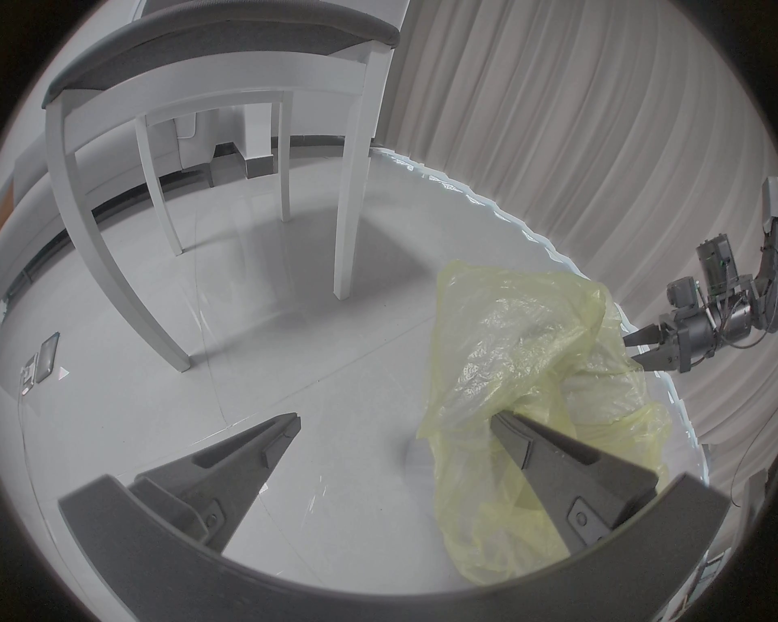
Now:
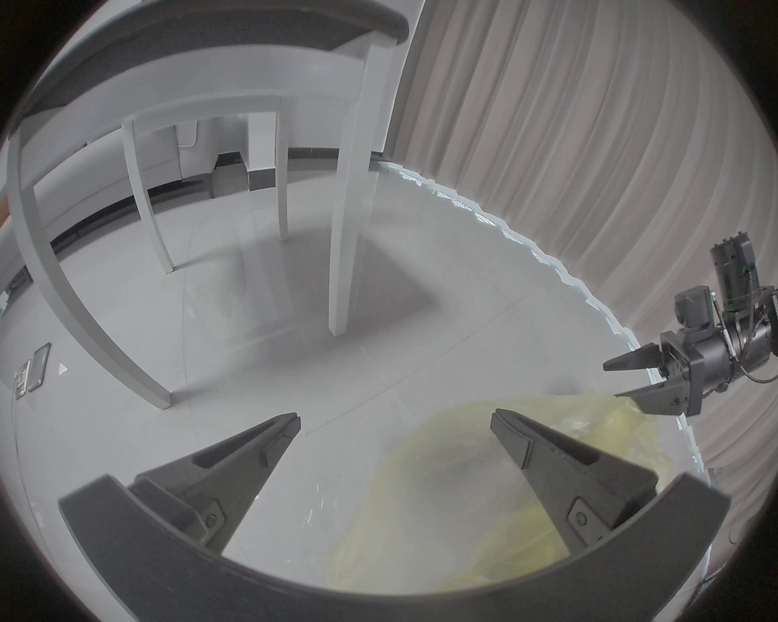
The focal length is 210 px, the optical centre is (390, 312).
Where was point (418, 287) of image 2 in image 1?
[412, 259]
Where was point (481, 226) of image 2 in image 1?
[472, 206]
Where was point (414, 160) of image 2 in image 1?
[405, 146]
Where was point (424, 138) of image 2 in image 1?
[414, 123]
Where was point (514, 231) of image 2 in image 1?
[504, 211]
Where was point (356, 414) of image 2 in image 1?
[362, 365]
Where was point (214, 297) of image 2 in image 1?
[224, 273]
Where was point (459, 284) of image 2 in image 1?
[450, 257]
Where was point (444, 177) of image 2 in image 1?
[433, 161]
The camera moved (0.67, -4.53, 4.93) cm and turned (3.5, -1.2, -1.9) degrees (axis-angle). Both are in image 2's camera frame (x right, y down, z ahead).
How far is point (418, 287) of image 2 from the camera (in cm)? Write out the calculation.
Match in image 1: (412, 259)
Lens distortion: small
Without the rotation = (412, 259) rotated by (-3.5, 1.2, 1.9) degrees = (418, 273)
Shift in y = 273 − 287 = -14 px
Pixels from centre = 273 − 312 = -39 px
Depth = (focal length × move down − pixels from centre × move ahead) ÷ shift = (210 × (-4.53) − (-39) × 4.93) ÷ (-14) = (-951.3 − (-192.27)) ÷ (-14) = -759.03 ÷ (-14) = 54.2 cm
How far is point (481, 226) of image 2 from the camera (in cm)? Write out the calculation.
Match in image 1: (472, 206)
Lens distortion: too large to triangulate
Estimated depth ≈ 105.1 cm
